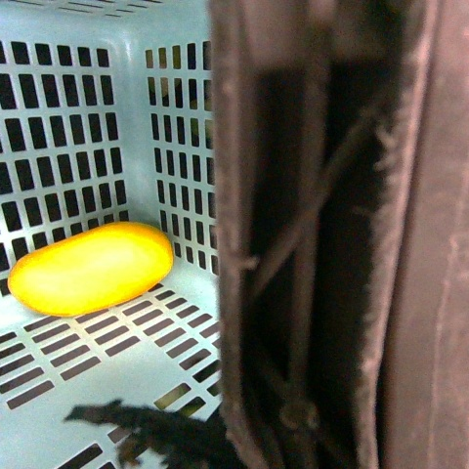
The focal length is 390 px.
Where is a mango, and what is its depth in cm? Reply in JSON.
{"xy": [97, 269], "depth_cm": 27.6}
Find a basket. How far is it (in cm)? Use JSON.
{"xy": [95, 87], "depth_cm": 28.1}
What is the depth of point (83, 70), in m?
0.27
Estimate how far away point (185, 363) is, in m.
0.25
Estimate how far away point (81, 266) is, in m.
0.27
